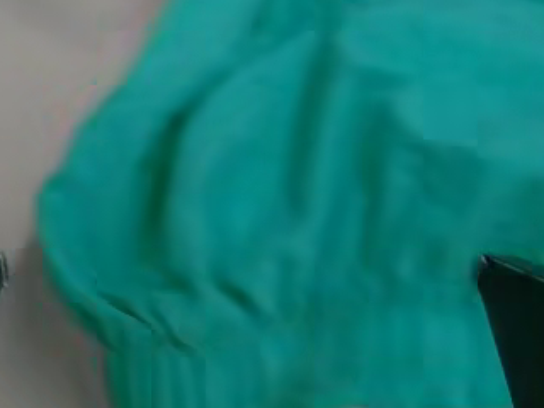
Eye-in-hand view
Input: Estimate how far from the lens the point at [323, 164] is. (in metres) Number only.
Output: 0.158
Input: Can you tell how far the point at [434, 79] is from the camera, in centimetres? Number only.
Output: 18.6
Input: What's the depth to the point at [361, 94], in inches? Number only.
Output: 6.8
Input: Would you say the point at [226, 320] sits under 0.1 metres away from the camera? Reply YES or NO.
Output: NO
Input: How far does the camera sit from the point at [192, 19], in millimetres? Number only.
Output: 187
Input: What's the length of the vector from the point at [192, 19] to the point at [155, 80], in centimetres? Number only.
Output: 3.4
